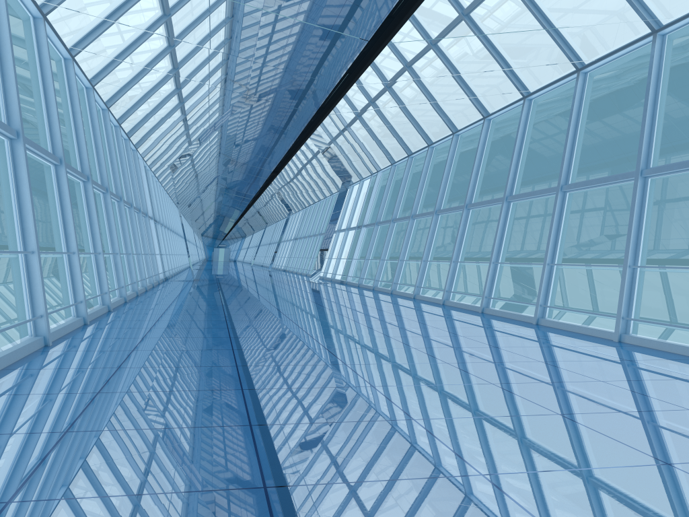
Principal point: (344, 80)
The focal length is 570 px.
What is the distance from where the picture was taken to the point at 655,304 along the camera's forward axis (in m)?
39.3

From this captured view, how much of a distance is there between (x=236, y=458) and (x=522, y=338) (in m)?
5.73

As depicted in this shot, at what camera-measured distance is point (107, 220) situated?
1197cm

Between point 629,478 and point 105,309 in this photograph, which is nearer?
point 629,478

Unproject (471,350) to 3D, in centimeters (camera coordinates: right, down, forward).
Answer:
(142, 302, 638)

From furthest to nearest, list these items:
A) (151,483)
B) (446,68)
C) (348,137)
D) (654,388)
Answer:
(348,137)
(446,68)
(654,388)
(151,483)

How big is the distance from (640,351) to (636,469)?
14.9 ft

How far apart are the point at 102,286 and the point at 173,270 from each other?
1251 cm

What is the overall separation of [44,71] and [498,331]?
25.5 ft

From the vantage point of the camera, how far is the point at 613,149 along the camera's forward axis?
4248cm

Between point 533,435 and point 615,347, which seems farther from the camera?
point 615,347

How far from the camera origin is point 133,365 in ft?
16.6

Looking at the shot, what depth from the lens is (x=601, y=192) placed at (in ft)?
133

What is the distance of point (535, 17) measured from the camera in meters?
7.21

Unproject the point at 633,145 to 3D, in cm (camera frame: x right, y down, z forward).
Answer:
(2197, 493, 4331)

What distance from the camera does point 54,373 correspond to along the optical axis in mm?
4632

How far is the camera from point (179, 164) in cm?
2140

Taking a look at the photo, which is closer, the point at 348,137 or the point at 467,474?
the point at 467,474

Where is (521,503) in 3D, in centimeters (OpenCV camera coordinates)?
(73, 174, 235)

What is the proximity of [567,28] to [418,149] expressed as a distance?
11119 millimetres

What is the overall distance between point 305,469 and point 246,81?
7532 millimetres

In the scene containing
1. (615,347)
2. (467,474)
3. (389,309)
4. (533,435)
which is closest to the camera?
(467,474)

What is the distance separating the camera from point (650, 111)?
28.0 ft
